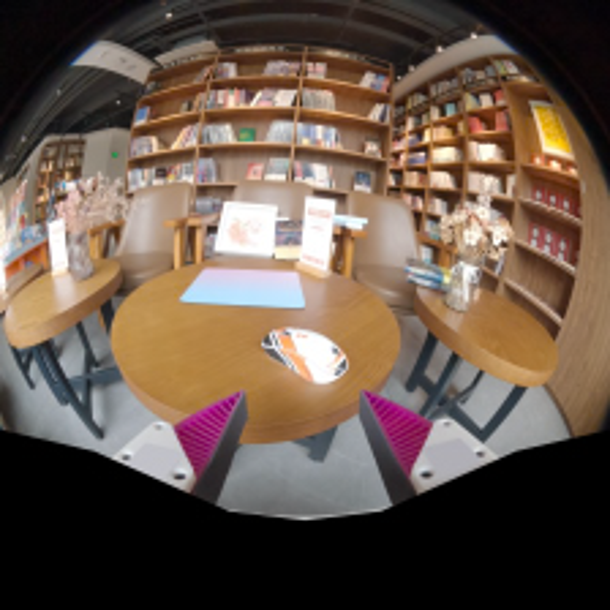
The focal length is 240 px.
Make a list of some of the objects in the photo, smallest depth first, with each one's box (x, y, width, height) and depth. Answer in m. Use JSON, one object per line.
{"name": "round wooden side table", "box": [112, 256, 288, 188], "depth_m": 0.298}
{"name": "glass flower vase", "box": [444, 253, 41, 60], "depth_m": 0.505}
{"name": "white sign stand", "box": [294, 196, 41, 82], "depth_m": 0.607}
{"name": "brown leather chair", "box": [90, 182, 103, 112], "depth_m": 1.104}
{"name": "white framed picture", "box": [215, 202, 63, 54], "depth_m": 1.126}
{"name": "book", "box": [275, 221, 27, 38], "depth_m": 1.137}
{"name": "brown leather chair", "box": [231, 180, 82, 41], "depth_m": 1.192}
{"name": "brown leather chair", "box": [349, 191, 70, 125], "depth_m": 1.248}
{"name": "book", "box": [237, 128, 19, 14], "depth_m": 1.758}
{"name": "book", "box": [264, 158, 25, 24], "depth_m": 1.808}
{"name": "book", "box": [354, 172, 19, 21], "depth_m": 1.980}
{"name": "book", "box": [245, 163, 19, 17], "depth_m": 1.994}

